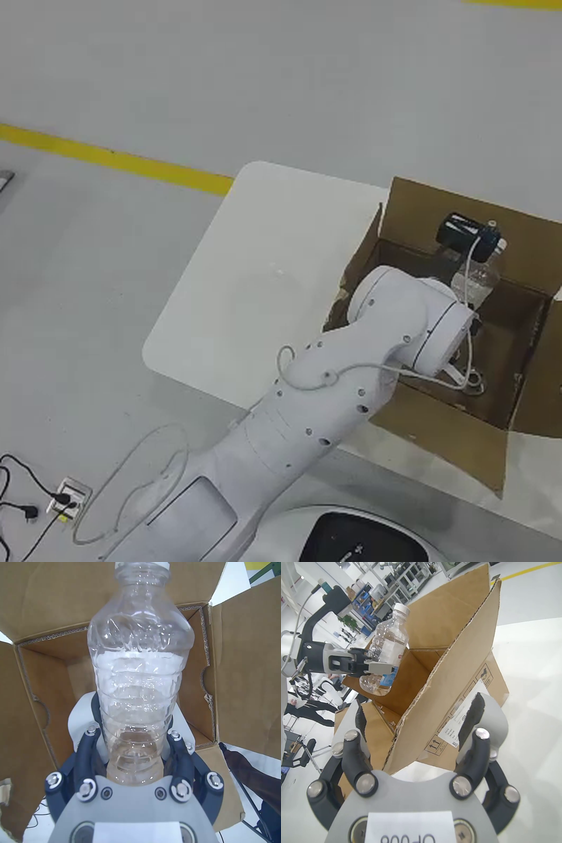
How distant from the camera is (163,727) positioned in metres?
0.10

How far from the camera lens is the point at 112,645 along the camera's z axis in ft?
0.23

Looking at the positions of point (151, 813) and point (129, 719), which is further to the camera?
point (129, 719)

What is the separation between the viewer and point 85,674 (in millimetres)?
336

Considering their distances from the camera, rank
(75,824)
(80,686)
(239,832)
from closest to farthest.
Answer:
(75,824)
(80,686)
(239,832)

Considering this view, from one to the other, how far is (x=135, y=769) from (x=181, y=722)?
59mm

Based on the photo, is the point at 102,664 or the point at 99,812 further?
the point at 102,664

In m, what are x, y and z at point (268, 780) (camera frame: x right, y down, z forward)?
(0.707, 0.432, 0.653)

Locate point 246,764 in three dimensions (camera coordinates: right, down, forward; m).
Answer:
(0.722, 0.418, 0.842)

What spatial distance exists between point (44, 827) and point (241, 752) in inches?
82.61

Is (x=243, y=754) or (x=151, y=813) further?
(x=243, y=754)

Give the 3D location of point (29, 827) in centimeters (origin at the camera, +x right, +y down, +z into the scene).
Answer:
(-114.0, 128.8, 108.7)

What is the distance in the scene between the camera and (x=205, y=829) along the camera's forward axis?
49mm

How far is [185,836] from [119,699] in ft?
0.24

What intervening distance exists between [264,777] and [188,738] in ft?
3.21

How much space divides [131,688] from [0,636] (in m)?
0.48

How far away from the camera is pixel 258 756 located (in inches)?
48.61

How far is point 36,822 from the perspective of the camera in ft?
3.56

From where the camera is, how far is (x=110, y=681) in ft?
0.26

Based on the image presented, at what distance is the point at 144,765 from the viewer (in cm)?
11.3

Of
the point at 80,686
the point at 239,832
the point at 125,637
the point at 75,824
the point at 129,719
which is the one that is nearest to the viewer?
the point at 75,824

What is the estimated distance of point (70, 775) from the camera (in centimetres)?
7.1
